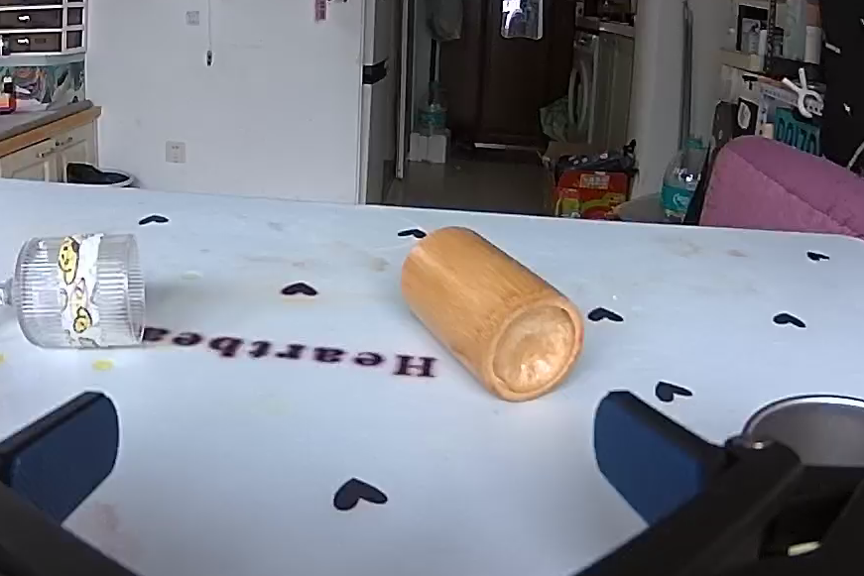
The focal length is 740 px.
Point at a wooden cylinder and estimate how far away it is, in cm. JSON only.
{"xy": [492, 312], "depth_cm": 40.4}
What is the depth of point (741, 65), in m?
1.824
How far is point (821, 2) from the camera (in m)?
1.016
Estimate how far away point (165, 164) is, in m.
2.931
